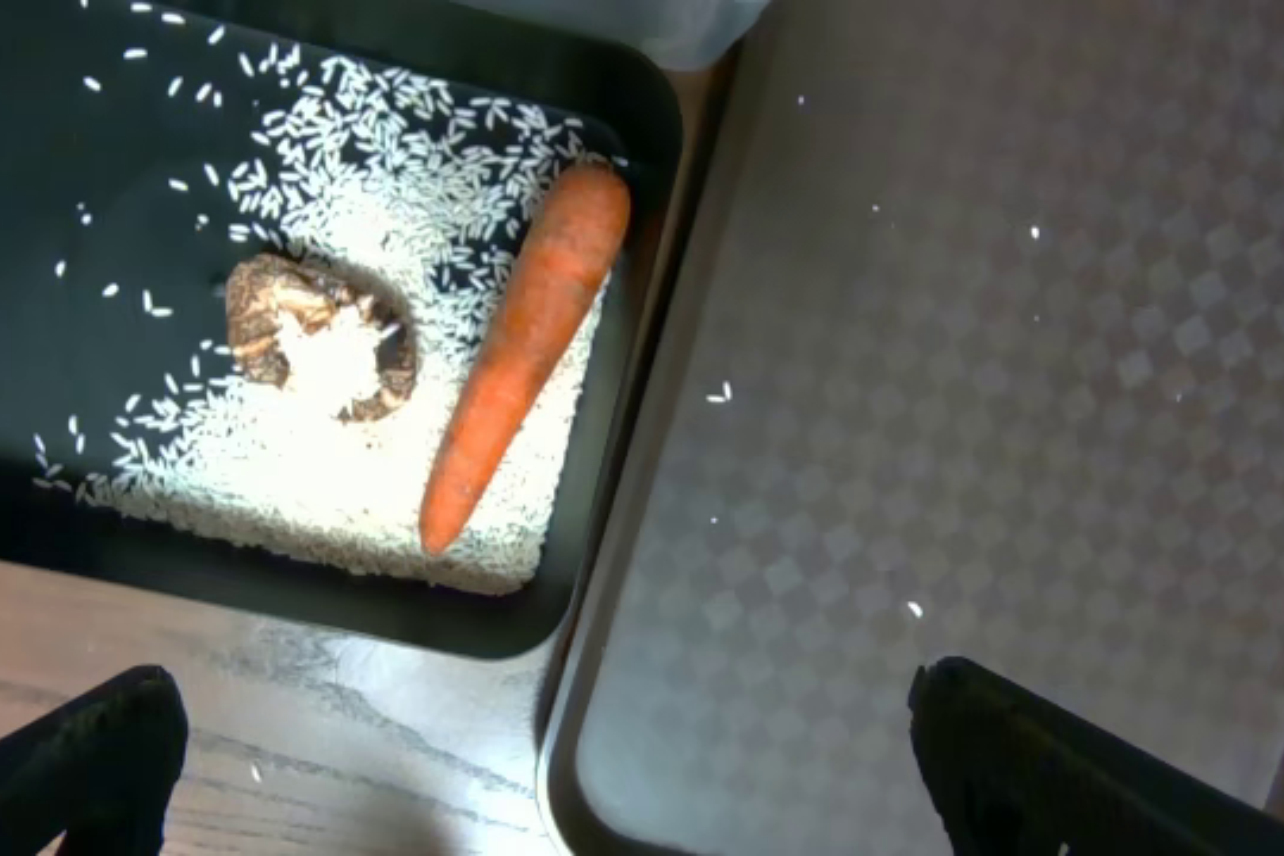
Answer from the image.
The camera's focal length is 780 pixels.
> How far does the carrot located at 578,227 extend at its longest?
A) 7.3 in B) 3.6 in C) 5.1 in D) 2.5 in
C) 5.1 in
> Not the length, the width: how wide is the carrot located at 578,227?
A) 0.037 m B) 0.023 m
B) 0.023 m
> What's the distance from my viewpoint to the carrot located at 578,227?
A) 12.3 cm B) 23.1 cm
B) 23.1 cm
